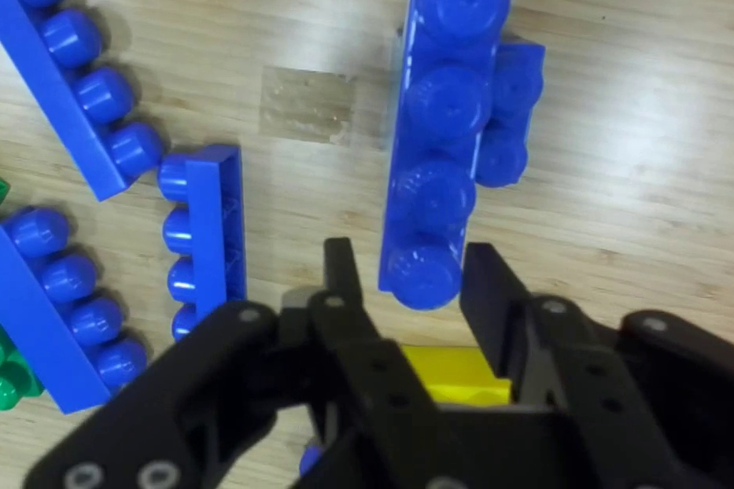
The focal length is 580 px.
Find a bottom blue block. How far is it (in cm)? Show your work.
Pixel: (511, 108)
Edge pixels: (497, 186), (526, 43)
Size in pixels = √((526 - 497)² + (186 - 43)²) = 146 px
Actual size ≈ 6.1 cm
Depth = focal length × actual size / size in pixels = 580 × 6.1 / 146 = 24.2 cm
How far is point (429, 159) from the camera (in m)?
0.201
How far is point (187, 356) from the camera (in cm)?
10.4
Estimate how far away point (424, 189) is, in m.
0.199
